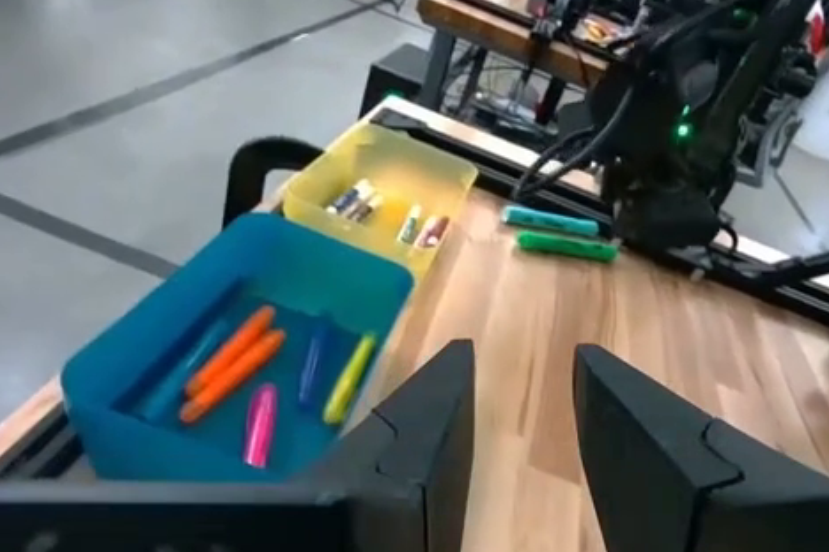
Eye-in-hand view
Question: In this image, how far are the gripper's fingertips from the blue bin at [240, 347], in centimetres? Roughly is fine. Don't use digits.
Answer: Thirty-one centimetres.

